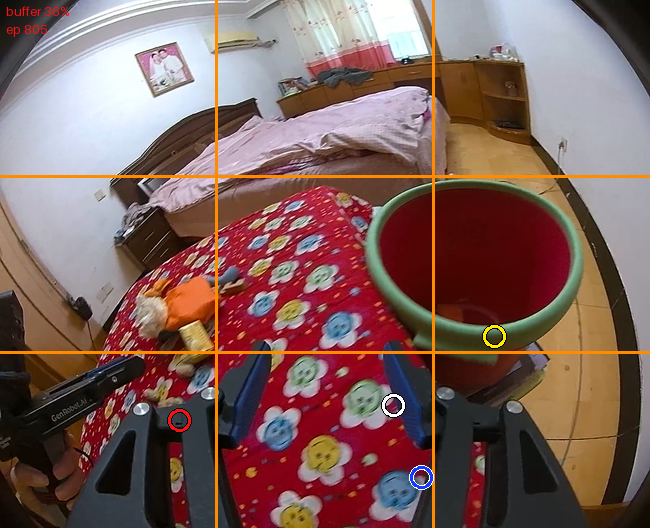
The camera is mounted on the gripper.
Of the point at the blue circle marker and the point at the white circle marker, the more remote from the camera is the point at the white circle marker.
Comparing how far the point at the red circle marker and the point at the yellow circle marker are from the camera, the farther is the point at the yellow circle marker.
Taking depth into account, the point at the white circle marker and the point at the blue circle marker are 0.058 meters apart.
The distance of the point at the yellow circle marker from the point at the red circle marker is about 0.200 meters.
